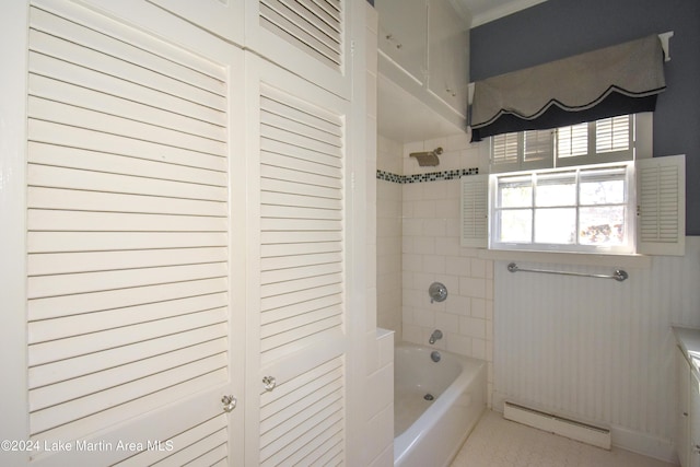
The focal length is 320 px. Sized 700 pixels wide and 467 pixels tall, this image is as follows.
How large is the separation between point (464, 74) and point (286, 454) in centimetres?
251

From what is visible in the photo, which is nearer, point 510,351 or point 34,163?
point 34,163

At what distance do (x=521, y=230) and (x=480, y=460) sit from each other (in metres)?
1.51

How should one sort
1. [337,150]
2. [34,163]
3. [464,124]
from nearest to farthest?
[34,163] < [337,150] < [464,124]

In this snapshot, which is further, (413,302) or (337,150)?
(413,302)

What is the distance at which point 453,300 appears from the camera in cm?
254

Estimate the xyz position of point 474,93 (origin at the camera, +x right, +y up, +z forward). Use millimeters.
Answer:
(912, 1029, 2330)

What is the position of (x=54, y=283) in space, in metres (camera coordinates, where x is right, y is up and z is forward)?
(-0.48, -0.08, 0.51)

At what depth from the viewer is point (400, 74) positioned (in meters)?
1.58

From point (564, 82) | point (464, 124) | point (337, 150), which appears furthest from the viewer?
point (464, 124)

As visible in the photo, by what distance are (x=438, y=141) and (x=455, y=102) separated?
1.36 feet

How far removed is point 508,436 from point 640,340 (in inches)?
39.2

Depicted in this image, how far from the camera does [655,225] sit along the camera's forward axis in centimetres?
178

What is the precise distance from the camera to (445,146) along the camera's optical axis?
100 inches

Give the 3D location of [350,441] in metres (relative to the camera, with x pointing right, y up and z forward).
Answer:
(0.00, -0.72, 1.10)

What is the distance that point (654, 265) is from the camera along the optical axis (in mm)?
1834

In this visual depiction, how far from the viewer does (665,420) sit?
1.82m

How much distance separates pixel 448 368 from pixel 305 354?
1.92 metres

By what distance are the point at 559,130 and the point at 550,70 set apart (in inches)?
15.1

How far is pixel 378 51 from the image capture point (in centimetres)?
142

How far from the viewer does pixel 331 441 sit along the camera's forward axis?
3.38ft

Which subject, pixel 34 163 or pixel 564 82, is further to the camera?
pixel 564 82

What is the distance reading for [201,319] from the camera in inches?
27.6
